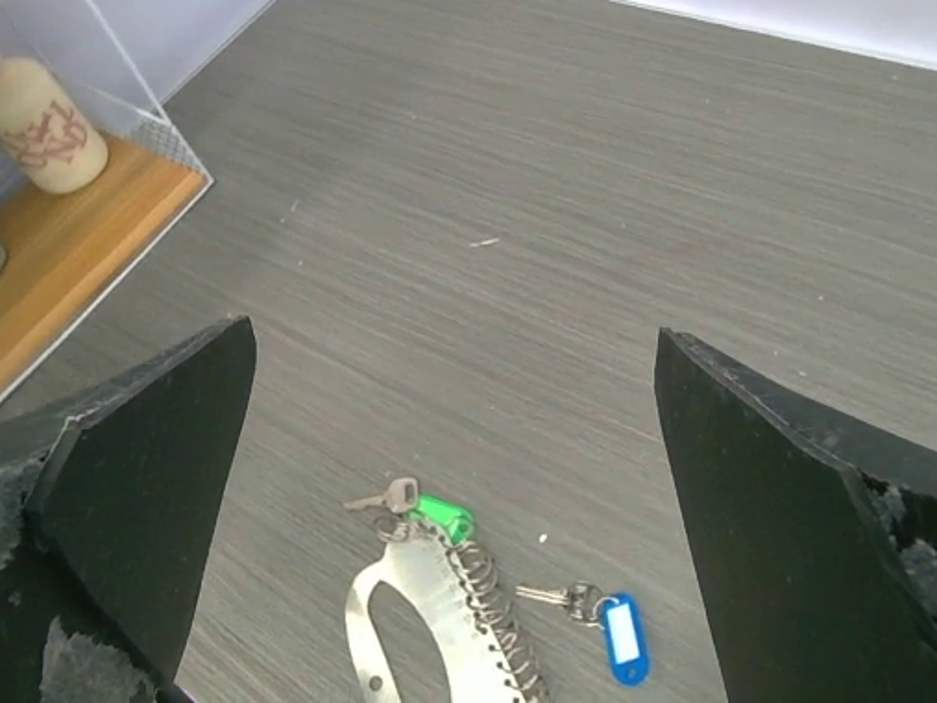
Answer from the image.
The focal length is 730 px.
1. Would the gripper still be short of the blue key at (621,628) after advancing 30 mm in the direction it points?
Nope
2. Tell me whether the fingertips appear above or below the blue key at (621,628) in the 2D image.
Above
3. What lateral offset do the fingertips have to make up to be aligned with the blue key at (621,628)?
92 mm right
